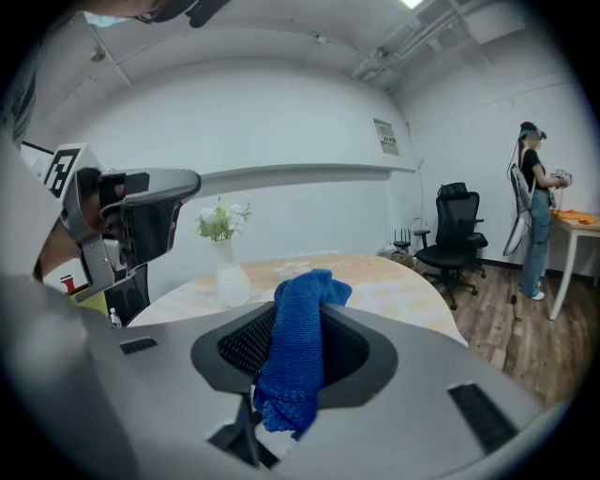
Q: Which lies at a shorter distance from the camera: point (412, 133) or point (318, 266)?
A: Point (318, 266).
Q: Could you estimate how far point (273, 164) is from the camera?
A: Approx. 114.0 centimetres.
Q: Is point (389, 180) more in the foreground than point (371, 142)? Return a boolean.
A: False
